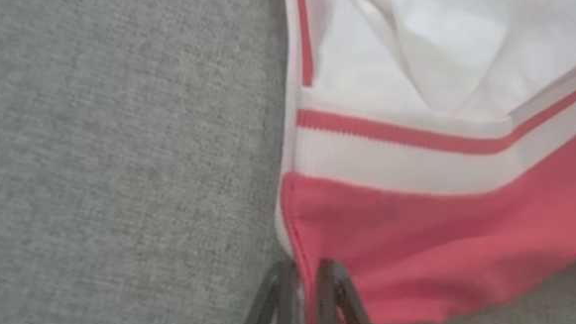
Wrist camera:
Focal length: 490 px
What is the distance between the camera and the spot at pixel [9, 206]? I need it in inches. 3.8 inches
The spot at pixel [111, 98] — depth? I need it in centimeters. 11.4 centimeters
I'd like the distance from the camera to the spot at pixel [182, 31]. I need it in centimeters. 13.0 centimeters
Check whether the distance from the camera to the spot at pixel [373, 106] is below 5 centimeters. No
